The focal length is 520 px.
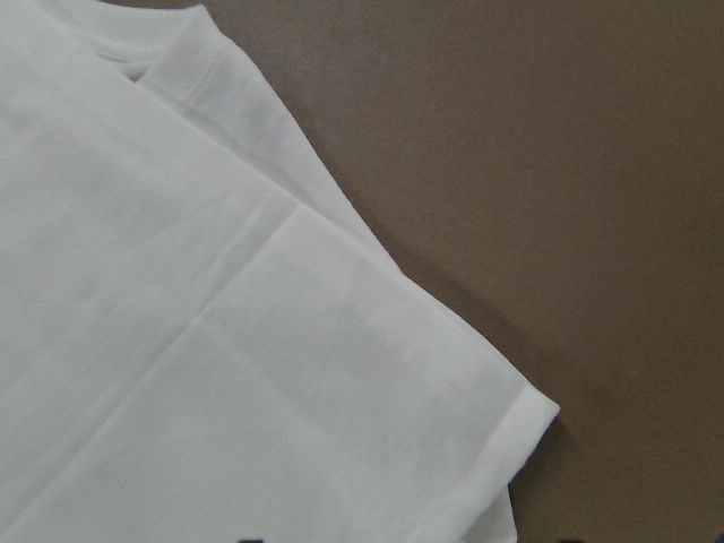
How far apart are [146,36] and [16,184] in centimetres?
8.9

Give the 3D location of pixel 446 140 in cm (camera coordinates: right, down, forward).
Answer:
(3.3, -5.1, 20.6)

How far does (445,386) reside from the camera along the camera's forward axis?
0.19 metres

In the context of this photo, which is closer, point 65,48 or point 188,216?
point 188,216

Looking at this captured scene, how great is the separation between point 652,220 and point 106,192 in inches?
8.53

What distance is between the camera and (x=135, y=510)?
0.659ft

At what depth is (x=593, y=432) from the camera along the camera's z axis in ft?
0.59

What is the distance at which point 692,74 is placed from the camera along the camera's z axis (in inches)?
7.61

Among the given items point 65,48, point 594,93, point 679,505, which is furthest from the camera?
point 65,48

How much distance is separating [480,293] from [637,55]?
0.11 m

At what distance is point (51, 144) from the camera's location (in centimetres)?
23.2

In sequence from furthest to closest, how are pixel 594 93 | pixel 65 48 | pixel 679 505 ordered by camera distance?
1. pixel 65 48
2. pixel 594 93
3. pixel 679 505

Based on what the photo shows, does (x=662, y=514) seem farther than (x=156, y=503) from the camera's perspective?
No

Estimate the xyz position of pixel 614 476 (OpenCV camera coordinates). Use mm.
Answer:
(84, 69, 175)

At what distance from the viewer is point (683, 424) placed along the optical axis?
174 mm

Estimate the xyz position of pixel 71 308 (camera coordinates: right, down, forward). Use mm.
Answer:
(-123, 16, 220)

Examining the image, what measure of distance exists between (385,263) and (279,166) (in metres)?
0.06

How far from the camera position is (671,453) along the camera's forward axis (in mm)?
173

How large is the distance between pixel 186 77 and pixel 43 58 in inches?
2.88

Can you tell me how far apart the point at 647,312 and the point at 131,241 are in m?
0.20

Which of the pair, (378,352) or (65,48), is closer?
(378,352)

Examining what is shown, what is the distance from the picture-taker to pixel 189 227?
215 mm

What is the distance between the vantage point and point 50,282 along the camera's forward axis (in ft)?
0.73
